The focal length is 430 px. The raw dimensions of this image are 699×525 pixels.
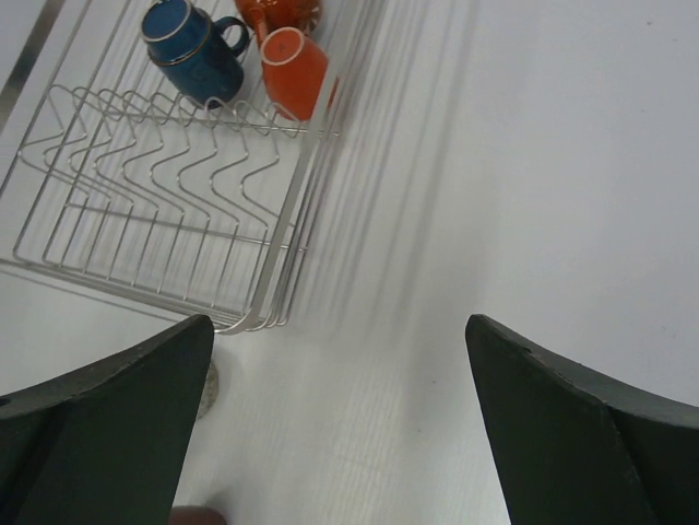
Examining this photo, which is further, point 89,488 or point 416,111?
point 416,111

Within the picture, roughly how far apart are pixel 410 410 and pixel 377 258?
12.4 centimetres

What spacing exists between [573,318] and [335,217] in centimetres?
20.7

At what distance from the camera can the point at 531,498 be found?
0.099 meters

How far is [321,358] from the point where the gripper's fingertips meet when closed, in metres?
0.210

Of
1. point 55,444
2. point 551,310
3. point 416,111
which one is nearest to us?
point 55,444

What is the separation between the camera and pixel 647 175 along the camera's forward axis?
325 millimetres

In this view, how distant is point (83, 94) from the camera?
0.515 m

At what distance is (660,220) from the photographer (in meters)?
0.314

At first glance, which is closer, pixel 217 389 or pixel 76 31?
pixel 217 389

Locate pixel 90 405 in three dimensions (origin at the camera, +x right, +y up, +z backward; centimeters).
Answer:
(-4.8, -2.6, -7.9)

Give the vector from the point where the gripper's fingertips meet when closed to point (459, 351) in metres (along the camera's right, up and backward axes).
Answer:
(0.087, -0.045, -0.176)

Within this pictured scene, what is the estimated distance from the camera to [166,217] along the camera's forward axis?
425 millimetres

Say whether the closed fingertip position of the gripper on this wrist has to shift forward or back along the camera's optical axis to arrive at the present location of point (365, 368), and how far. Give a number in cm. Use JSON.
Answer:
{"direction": "forward", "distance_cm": 19.1}

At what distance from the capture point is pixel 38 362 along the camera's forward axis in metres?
0.424

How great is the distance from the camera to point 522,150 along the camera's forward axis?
1.164 feet

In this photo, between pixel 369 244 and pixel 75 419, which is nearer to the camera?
pixel 75 419

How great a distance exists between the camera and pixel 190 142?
44.4cm

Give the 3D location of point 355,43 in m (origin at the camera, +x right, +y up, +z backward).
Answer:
(0.006, 0.225, -0.429)

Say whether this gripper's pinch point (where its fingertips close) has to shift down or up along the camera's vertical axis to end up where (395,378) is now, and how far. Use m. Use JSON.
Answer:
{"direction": "down", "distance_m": 0.067}

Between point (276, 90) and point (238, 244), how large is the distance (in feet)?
0.457

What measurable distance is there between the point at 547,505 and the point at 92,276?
46.1 centimetres

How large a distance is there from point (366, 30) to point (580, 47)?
0.656 feet

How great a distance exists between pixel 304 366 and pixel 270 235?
0.122m

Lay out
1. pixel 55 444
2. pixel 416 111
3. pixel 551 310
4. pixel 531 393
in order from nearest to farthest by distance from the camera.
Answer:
pixel 55 444 < pixel 531 393 < pixel 551 310 < pixel 416 111

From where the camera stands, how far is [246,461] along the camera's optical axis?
344mm

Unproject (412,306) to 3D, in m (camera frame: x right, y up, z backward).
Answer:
(0.050, -0.032, -0.343)
